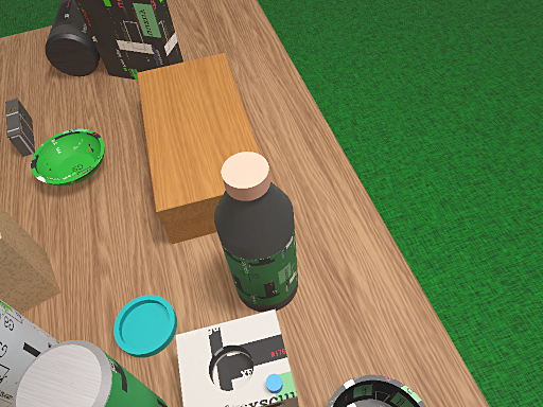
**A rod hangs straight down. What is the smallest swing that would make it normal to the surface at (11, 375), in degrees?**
90°.

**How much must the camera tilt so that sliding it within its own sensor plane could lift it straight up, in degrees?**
54°.

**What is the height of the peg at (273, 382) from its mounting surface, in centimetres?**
0.8 cm.

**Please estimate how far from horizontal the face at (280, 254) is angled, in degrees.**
90°.

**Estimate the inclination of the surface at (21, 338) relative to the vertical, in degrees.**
0°.

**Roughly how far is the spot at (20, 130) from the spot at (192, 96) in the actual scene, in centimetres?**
20.5 cm.

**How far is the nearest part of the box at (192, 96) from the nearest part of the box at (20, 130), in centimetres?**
14.3 cm.

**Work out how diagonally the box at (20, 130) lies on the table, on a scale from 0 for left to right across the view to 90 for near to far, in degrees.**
68°.

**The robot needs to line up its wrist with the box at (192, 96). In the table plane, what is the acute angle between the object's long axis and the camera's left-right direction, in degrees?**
75°.

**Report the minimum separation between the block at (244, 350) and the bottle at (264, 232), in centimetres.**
1.8 cm.

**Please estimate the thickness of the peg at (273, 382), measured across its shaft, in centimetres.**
1.1 cm.

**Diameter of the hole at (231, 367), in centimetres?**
3.3 cm.

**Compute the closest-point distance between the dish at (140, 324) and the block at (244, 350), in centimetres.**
2.1 cm.

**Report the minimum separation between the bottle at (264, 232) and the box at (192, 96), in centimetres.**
4.0 cm.

